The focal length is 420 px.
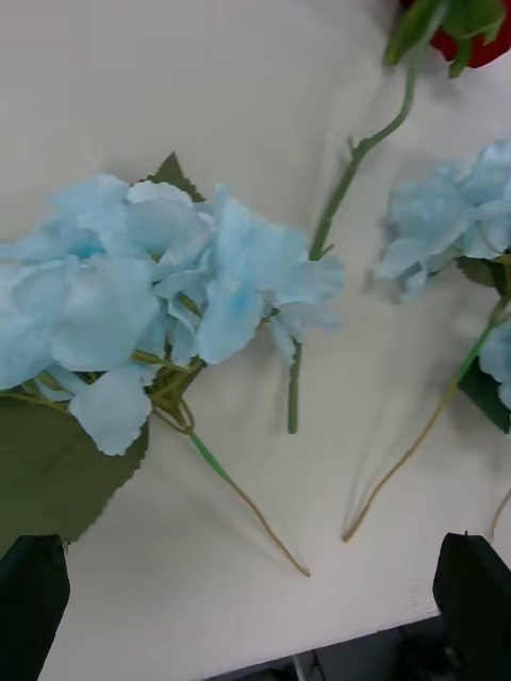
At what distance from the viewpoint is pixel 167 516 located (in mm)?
255

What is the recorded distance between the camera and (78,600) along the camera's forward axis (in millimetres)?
244

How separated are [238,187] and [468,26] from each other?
0.473ft

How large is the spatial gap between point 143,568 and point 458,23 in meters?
0.357

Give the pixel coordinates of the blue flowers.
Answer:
(137, 287)

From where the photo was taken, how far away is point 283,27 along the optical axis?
206mm

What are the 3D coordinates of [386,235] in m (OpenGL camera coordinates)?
(0.086, 0.068, -0.269)

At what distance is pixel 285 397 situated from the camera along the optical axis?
269mm

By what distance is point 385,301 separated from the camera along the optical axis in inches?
11.17

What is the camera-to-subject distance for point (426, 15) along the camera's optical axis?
21.2 centimetres

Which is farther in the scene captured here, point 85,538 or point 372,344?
point 372,344

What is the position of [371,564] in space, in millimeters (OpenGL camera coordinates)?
(102, -195, -360)

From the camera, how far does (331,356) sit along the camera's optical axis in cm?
27.6

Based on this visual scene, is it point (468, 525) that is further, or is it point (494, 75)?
point (468, 525)

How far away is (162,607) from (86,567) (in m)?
0.066

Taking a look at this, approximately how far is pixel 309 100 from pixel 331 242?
77 mm

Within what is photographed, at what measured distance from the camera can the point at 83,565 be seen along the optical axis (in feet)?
0.786

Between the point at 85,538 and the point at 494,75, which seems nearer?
the point at 85,538
